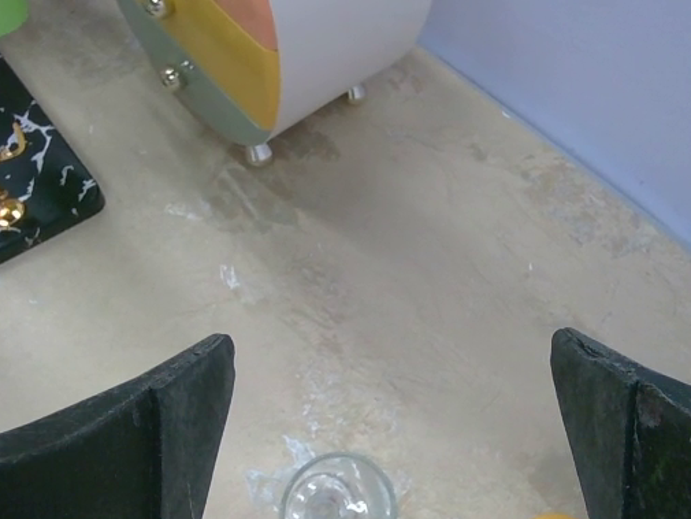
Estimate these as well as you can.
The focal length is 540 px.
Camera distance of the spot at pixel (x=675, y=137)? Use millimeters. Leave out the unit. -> 515
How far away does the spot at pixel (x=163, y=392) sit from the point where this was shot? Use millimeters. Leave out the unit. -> 108
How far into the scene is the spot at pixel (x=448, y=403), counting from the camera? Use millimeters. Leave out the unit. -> 452
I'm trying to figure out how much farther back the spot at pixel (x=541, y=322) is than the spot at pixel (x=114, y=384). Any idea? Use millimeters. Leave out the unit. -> 71
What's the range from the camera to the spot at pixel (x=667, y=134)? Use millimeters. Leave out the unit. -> 518
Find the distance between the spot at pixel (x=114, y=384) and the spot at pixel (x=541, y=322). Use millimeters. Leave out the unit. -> 373
